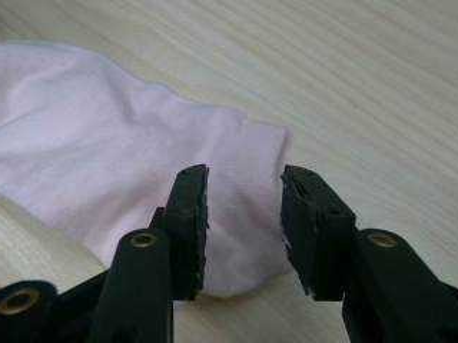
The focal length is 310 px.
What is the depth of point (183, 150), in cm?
12.0
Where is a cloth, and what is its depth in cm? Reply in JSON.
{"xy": [76, 136], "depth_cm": 11.6}
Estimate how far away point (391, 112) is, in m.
0.15
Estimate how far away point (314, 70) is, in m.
0.15
